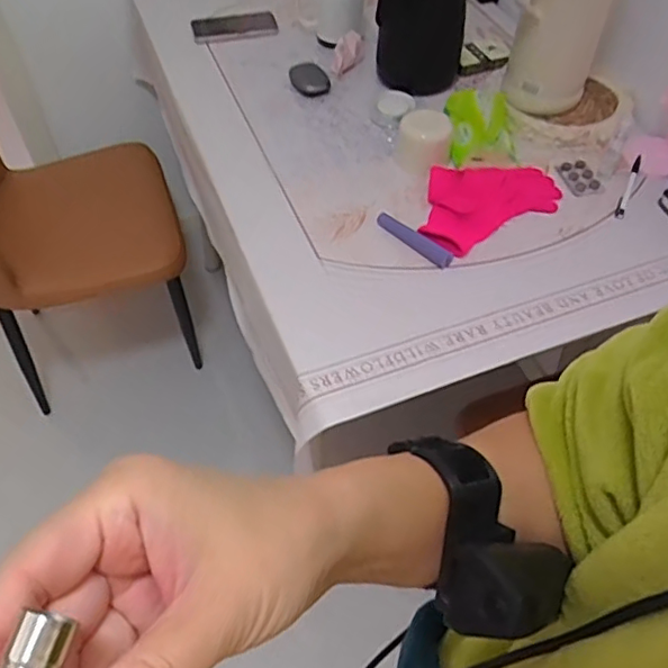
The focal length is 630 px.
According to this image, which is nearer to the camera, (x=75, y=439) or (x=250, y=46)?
(x=250, y=46)

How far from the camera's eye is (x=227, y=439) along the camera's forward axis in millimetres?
1829

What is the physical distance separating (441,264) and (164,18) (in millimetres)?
798

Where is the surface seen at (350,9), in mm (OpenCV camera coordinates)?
(29, -573, 1116)

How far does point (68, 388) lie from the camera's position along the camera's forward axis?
162.6 cm

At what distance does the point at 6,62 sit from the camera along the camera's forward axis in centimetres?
141.8

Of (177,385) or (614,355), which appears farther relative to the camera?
(177,385)

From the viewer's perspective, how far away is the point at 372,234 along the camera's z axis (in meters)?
0.888

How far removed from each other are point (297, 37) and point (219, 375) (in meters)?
0.954

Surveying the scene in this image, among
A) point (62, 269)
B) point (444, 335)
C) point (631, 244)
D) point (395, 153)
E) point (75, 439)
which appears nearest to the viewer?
point (444, 335)

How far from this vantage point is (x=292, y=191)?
3.151 ft

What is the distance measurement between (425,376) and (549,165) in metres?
0.455

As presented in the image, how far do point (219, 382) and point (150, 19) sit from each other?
0.958 meters

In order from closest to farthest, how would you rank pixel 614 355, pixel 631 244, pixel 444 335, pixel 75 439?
pixel 614 355 → pixel 444 335 → pixel 631 244 → pixel 75 439

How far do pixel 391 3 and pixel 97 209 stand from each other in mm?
690

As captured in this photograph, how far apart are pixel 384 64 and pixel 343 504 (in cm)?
105.8

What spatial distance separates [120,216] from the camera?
4.233 ft

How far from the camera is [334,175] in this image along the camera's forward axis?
38.51 inches

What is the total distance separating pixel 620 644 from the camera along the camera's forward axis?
222mm

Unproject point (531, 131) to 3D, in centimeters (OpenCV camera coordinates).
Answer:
(31.5, -32.4, 100.7)

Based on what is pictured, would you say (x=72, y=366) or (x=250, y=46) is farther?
(x=72, y=366)

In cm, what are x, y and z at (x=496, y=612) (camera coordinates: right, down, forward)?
(6.0, 10.3, 23.4)

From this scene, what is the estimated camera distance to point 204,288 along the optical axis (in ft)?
5.912
